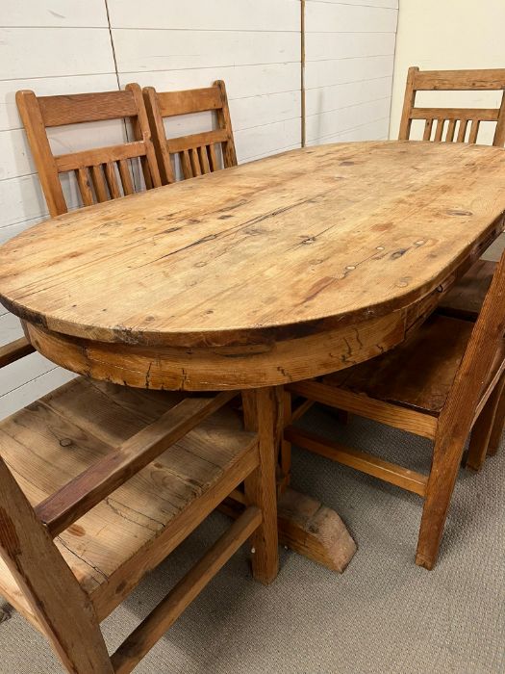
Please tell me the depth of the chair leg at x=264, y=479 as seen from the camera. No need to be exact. The depth is 1.4 meters.
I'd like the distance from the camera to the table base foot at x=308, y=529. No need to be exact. Roughly 1.5 meters from the viewpoint.
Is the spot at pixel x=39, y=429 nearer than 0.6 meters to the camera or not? No
